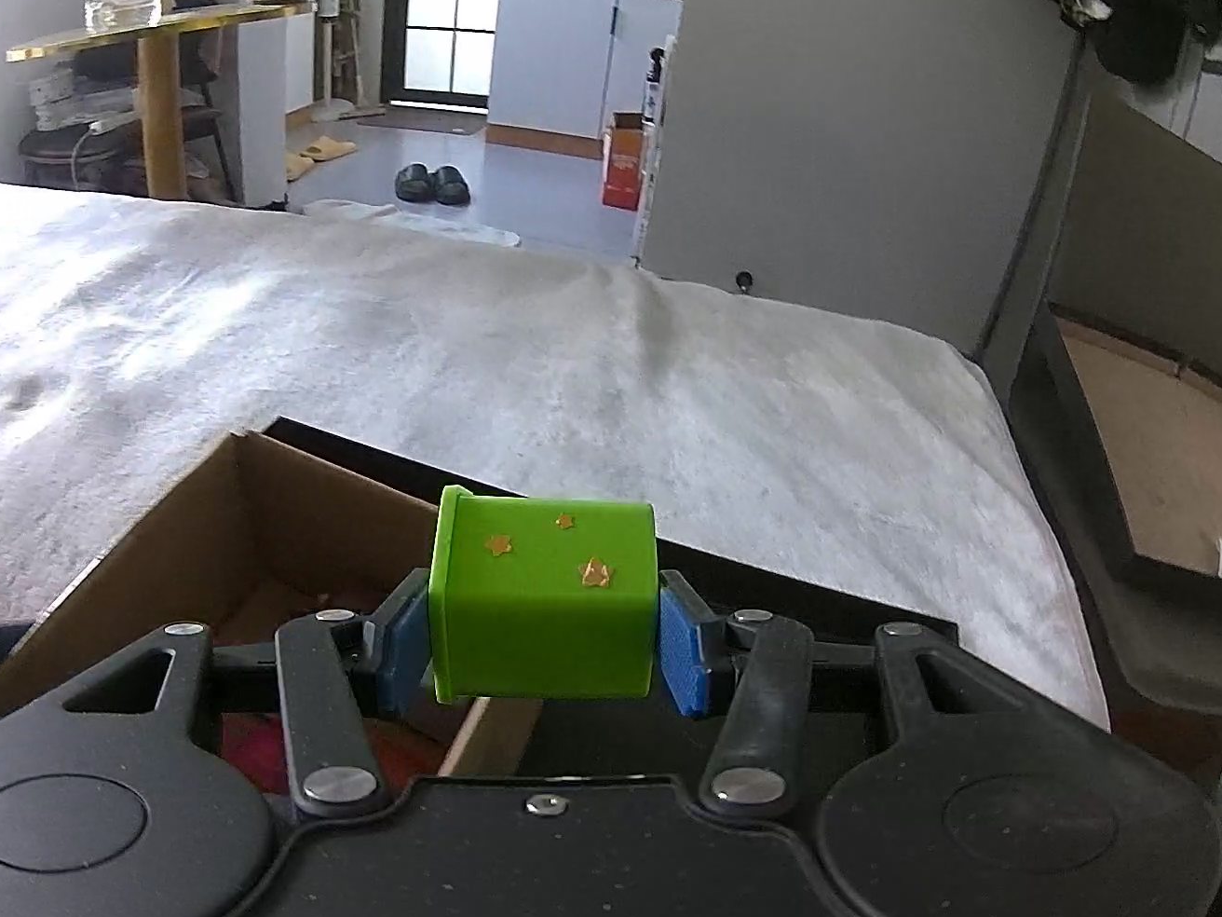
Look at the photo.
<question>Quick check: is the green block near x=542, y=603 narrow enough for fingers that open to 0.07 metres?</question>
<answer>yes</answer>
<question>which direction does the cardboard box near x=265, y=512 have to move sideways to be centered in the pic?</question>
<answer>right</answer>
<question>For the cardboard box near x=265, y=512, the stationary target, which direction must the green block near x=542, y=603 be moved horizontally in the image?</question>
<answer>left</answer>
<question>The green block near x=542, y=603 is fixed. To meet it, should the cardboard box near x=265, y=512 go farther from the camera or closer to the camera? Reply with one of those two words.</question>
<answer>closer</answer>
